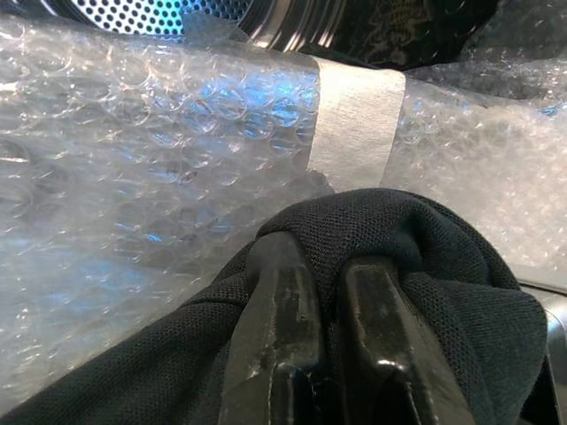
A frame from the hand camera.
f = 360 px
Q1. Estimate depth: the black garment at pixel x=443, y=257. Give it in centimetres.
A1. 10.0 cm

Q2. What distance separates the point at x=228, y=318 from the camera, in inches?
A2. 3.7 in

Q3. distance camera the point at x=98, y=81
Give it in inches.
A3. 4.0 in

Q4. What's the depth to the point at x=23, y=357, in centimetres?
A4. 10.6 cm

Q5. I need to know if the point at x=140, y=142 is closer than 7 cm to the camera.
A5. no

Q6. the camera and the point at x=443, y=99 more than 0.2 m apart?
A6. no

